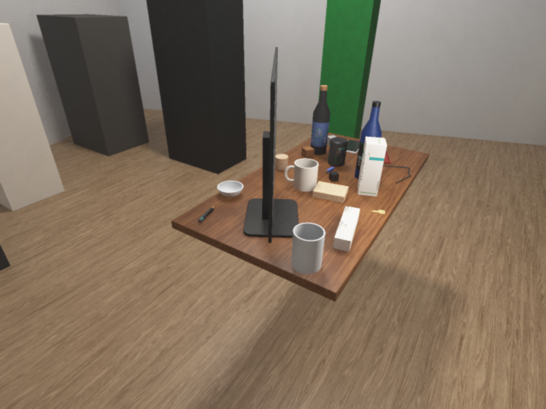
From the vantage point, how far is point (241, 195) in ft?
4.023

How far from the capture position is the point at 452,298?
5.655 feet

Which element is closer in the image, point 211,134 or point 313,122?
point 313,122

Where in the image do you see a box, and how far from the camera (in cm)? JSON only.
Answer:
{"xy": [371, 165], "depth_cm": 118.7}

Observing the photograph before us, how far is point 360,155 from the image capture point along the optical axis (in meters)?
1.315

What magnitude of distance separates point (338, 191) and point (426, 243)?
119.7 centimetres

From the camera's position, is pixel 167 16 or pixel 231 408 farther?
pixel 167 16

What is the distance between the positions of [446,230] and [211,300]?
5.192ft

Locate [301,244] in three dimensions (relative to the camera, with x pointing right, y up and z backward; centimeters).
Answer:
(7.0, -9.8, -83.7)

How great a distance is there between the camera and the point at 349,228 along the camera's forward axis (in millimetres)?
994

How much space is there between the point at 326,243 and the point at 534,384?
111.0 centimetres

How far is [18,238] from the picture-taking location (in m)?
2.090

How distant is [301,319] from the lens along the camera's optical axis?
5.228 feet

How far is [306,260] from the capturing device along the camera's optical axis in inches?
33.70

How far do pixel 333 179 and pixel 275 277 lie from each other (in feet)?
2.415

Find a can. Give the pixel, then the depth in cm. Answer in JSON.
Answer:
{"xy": [337, 151], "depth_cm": 142.5}

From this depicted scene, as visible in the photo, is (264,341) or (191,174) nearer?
(264,341)

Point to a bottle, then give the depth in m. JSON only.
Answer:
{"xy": [321, 123], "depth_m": 1.499}

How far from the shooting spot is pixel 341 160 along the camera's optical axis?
4.749 ft

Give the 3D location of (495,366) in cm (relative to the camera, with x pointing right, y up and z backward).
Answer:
(91.9, -66.9, -140.3)

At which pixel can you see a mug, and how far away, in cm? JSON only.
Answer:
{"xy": [304, 174], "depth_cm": 123.1}
